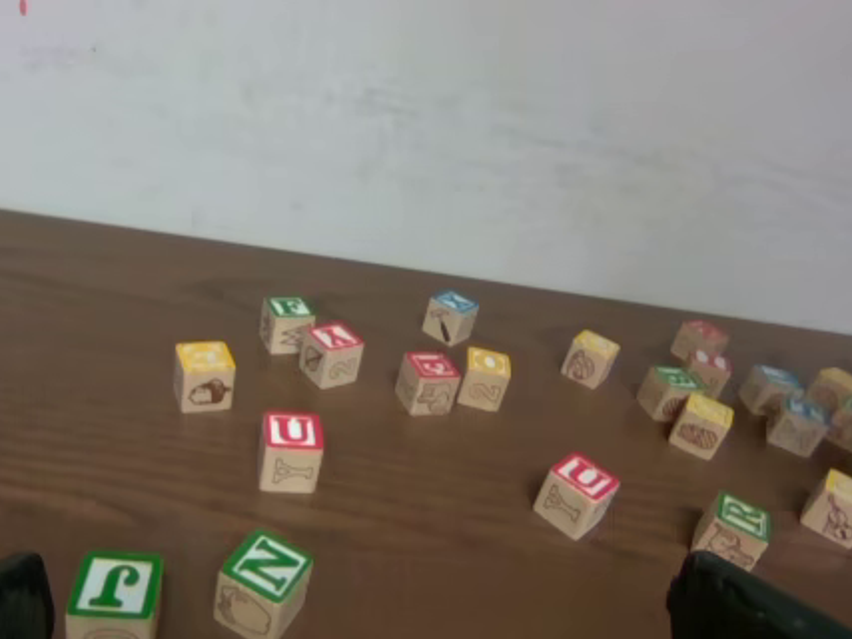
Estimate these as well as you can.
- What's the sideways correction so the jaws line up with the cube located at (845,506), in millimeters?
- Best guess: 295 millimeters right.
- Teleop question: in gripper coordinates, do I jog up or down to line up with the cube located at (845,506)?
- To aim directly at the cube located at (845,506), the end effector must shift, in its own frame, down.
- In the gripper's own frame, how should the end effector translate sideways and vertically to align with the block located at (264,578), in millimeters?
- Move the gripper 36 millimeters left and 119 millimeters down.
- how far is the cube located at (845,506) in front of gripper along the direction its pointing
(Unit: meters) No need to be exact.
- About 0.24 meters along the axis.
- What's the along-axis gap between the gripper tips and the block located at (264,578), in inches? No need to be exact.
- Still 5 inches.
